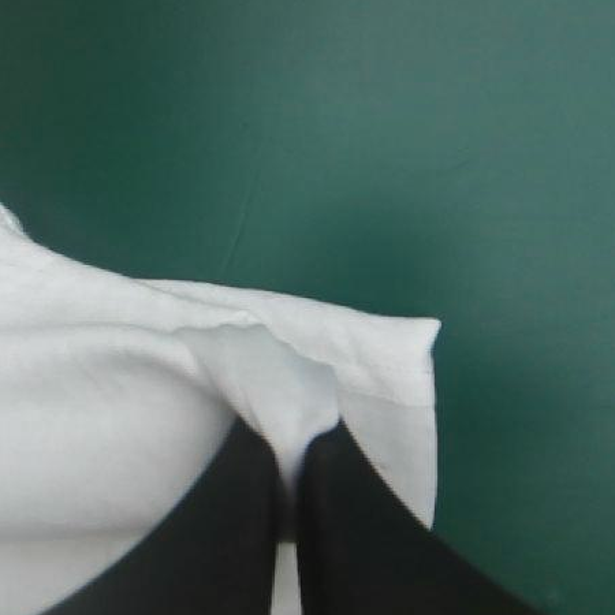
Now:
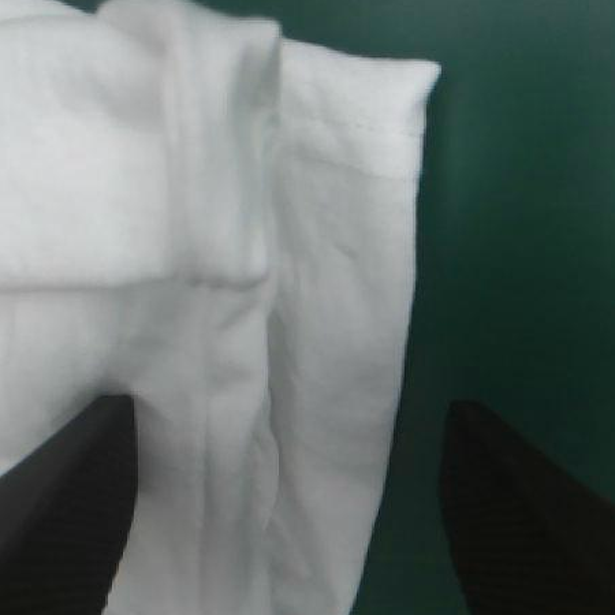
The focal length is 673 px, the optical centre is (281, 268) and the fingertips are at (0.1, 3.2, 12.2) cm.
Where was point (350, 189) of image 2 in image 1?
[383, 415]
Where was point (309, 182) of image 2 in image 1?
[346, 410]
